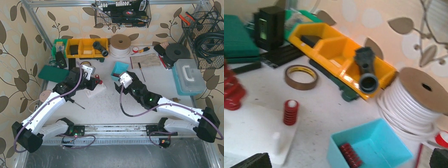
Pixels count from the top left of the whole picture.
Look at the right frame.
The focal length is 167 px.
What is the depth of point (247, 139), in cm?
31.5
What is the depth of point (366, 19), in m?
0.574
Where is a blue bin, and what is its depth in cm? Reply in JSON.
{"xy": [338, 160], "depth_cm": 29.2}
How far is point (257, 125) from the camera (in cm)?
34.6
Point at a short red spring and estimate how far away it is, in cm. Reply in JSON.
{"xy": [350, 154], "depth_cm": 33.4}
